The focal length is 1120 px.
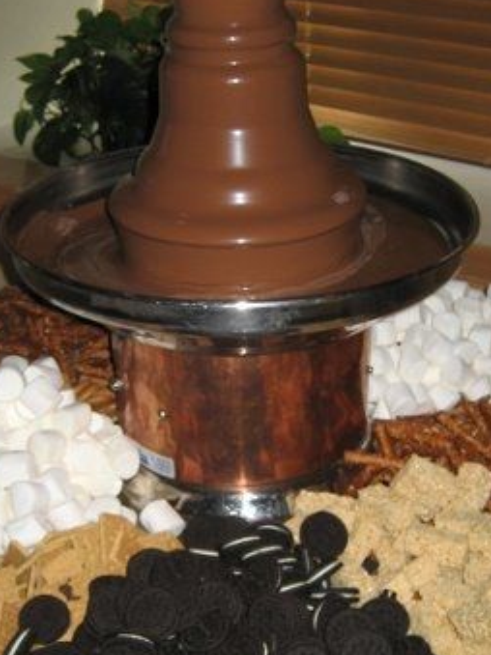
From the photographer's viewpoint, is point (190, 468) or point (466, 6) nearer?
point (190, 468)

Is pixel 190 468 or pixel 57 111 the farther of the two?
pixel 57 111

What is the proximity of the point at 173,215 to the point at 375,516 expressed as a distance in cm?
45

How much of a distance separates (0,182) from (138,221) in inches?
68.0

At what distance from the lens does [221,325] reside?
4.02 ft

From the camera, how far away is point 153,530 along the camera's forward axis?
1461mm

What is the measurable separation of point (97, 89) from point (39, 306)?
2.79 feet

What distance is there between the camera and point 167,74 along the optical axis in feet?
4.49

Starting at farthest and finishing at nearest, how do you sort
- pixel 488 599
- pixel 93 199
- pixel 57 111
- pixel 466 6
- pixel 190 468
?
1. pixel 57 111
2. pixel 466 6
3. pixel 93 199
4. pixel 190 468
5. pixel 488 599

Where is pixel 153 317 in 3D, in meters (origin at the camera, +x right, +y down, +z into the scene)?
(-0.10, -0.01, 1.24)

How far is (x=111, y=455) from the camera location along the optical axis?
5.04ft

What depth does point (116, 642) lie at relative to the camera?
3.99 feet

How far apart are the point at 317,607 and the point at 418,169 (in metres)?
0.71

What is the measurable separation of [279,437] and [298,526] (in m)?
0.12

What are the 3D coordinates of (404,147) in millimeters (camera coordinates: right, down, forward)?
(412, -464, 2935)

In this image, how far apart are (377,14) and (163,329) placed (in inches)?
69.4

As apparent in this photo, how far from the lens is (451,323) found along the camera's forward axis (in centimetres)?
180

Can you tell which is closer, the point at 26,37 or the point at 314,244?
the point at 314,244

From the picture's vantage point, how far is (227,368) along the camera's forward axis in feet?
4.58

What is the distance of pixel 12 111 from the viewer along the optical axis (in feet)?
11.3

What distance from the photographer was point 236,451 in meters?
1.45

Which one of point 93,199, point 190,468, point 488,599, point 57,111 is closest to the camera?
point 488,599

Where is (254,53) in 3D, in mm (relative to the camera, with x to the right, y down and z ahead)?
(10, -319, 1321)
